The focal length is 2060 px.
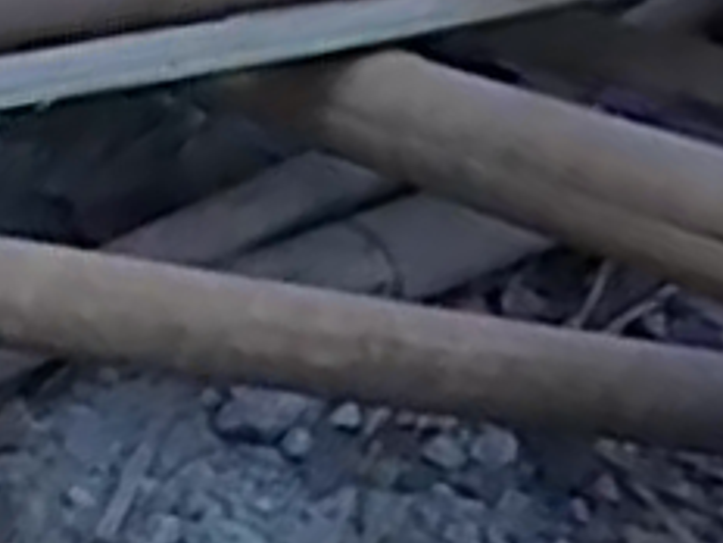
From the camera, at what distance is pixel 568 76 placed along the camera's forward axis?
1.32m

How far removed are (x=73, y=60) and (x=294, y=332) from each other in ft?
0.97

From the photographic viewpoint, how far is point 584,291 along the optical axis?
125.2 centimetres

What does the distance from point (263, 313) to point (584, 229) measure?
8.80 inches

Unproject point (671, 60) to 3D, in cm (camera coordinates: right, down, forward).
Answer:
(19.2, -13.1, 130.7)

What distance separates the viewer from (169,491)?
108.7 centimetres

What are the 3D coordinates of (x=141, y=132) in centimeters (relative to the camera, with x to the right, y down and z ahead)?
(-13.9, -8.8, 130.4)

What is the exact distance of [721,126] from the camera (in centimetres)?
134.1

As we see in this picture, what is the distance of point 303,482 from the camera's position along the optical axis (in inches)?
43.32

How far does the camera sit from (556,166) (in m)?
0.93

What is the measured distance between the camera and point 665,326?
126.0 cm

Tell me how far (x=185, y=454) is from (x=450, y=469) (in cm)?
14.3

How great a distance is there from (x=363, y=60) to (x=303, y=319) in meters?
0.31

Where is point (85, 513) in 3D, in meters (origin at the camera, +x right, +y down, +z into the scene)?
(-0.142, 0.125, 1.061)

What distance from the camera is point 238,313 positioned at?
2.459 ft

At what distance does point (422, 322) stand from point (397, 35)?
386 millimetres

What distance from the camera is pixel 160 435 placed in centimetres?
111.4
